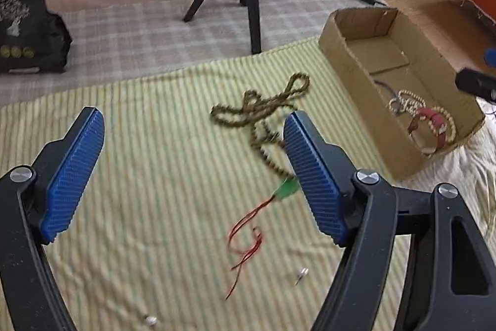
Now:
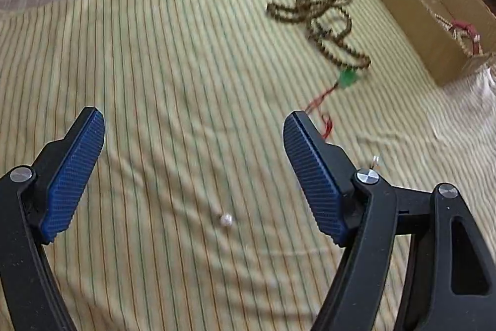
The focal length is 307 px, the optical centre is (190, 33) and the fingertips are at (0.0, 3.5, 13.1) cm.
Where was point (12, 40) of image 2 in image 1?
out of view
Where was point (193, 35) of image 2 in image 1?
[133, 144]
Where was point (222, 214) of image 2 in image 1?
[148, 315]
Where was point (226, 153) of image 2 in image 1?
[154, 266]
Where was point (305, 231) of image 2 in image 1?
out of view
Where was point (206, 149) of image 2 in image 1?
[136, 261]
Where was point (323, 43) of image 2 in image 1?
[267, 150]
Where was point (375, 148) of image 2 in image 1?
[306, 259]
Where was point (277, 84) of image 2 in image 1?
[211, 198]
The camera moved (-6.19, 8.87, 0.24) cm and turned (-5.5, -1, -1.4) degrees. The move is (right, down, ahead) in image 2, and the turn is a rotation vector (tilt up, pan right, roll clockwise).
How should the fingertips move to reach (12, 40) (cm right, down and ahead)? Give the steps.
Match in image 1: out of view, so can't triangulate
Estimated depth: about 29.9 cm
Right of the camera: about -19.8 cm
Down from the camera: about 0.8 cm
From the fingertips = (right, down, depth) - fingertips = (-19.8, 0.8, 29.9) - (0.0, 3.5, 13.1) = (-19.8, -2.7, 16.8) cm
Between the fingers? no
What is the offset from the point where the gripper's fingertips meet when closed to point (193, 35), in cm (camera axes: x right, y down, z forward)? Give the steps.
Match in image 1: (133, 144)
Lens distortion: too large to triangulate
Estimated depth: about 32.4 cm
Right of the camera = (x - centre x) * depth / focal length = (193 - 190) * 32.4 / 307 = 0.3 cm
Down from the camera = (y - centre y) * depth / focal length = (35 - 33) * 32.4 / 307 = 0.2 cm
From the fingertips = (right, down, depth) - fingertips = (0.3, 0.2, 32.4) - (0.0, 3.5, 13.1) = (0.3, -3.3, 19.3) cm
Between the fingers? no
